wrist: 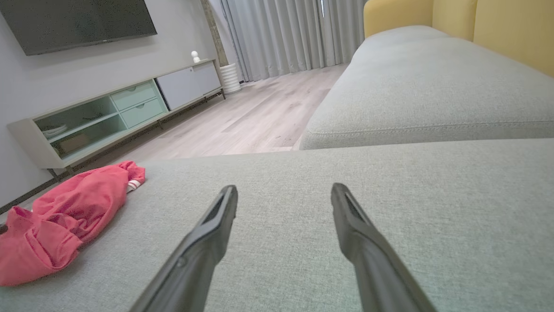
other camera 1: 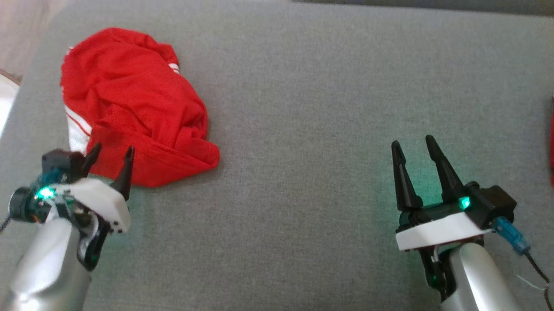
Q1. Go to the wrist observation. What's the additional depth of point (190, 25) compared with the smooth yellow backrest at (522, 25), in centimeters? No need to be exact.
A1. Estimated 239 cm.

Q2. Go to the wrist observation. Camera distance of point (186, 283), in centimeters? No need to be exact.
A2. Around 6 cm.

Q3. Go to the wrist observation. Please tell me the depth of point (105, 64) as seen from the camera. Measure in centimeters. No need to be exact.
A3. Somewhere near 213 cm.

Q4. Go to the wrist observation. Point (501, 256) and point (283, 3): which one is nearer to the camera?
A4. Point (501, 256) is closest.

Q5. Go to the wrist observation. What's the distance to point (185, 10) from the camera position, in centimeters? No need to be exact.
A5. Estimated at 300 cm.

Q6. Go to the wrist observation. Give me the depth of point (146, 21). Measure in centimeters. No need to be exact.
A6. 243 cm or so.

